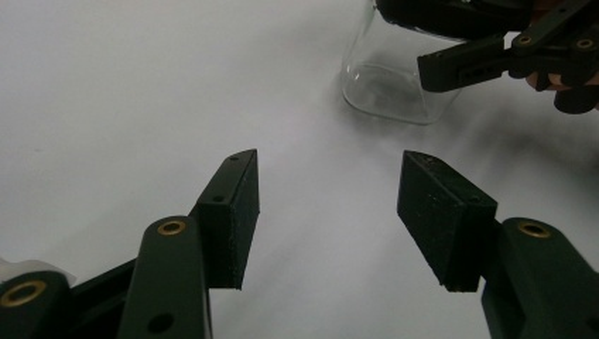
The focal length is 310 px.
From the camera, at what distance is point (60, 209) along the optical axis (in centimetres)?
15.1

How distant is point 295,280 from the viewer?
15.7 centimetres

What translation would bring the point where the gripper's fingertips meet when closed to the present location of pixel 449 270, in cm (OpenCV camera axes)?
(2.7, 1.9, -3.6)

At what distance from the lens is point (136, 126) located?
18.5 cm

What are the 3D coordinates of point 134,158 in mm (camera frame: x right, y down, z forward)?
(-93, -6, 174)

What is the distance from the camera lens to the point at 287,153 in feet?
0.648

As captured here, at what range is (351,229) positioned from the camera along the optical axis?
179mm

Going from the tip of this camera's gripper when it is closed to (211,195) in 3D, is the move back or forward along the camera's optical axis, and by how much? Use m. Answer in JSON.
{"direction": "back", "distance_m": 0.035}

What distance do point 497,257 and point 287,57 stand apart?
215mm

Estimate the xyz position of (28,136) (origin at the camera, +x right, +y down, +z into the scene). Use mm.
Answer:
(-149, -18, 168)

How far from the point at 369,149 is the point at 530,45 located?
10.3cm

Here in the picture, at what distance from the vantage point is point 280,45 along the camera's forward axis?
25.2 centimetres

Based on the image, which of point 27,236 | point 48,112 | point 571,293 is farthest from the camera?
point 48,112

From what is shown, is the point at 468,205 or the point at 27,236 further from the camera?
the point at 27,236

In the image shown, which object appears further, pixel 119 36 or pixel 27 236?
pixel 119 36

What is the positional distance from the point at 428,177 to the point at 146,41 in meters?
0.224

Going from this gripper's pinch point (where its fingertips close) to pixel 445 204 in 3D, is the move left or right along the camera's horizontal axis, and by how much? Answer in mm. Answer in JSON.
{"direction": "right", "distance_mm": 27}

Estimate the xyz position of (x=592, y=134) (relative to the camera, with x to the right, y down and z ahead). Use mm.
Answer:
(270, -31, 278)

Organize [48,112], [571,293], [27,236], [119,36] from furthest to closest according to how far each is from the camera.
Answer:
[119,36] > [48,112] > [27,236] > [571,293]

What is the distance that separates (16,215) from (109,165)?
45 mm

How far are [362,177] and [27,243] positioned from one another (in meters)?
0.180

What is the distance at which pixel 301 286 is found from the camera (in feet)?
0.513

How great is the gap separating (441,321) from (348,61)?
0.199 meters

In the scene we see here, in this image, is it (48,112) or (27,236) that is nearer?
(27,236)

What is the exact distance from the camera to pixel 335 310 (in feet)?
0.503

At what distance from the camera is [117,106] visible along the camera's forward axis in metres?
0.190

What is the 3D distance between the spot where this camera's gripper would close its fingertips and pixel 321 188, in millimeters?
77
